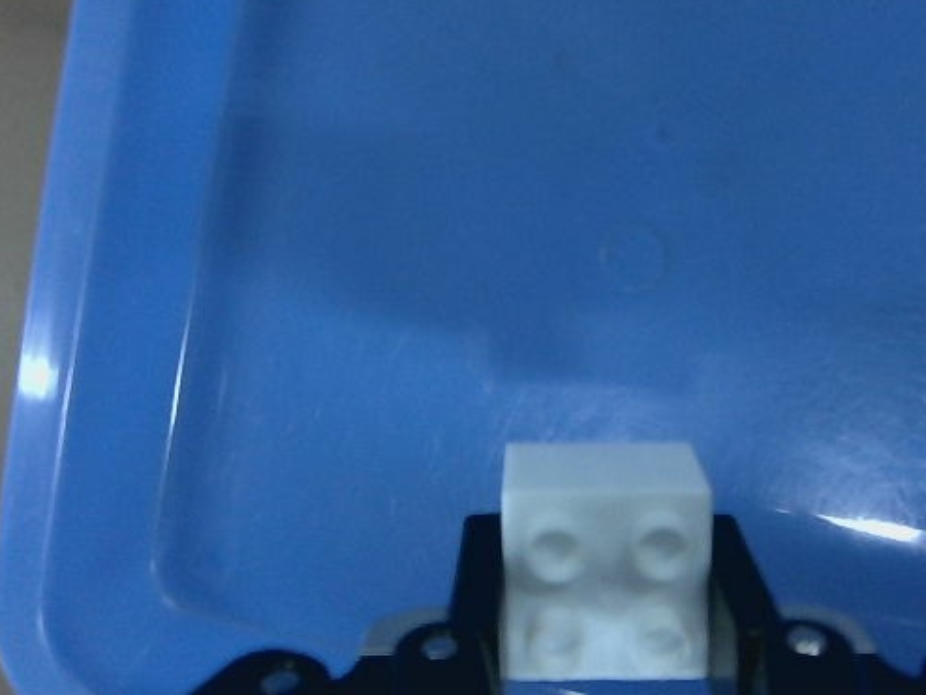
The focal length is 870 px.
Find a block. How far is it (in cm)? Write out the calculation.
Position in the image: (603, 521)
Opposite edges: (504, 562), (709, 562)
Size in pixels = 709 - 504 = 205 px
Actual size ≈ 3.2 cm
Depth = focal length × actual size / size in pixels = 870 × 3.2 / 205 = 13.6 cm
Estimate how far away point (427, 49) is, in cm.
20.5
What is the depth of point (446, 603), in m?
0.125
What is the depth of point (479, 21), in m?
0.204
